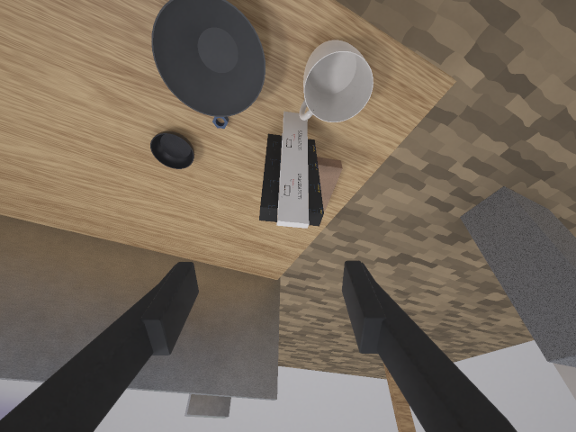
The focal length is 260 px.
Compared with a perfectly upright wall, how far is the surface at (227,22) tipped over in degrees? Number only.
42

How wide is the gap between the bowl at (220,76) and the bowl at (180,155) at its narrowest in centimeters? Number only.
9.3

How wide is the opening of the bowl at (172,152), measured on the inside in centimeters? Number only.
8.0

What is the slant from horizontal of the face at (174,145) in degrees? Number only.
0

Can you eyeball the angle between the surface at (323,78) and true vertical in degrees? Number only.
90

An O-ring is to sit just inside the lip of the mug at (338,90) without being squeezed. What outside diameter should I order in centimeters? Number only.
9.7

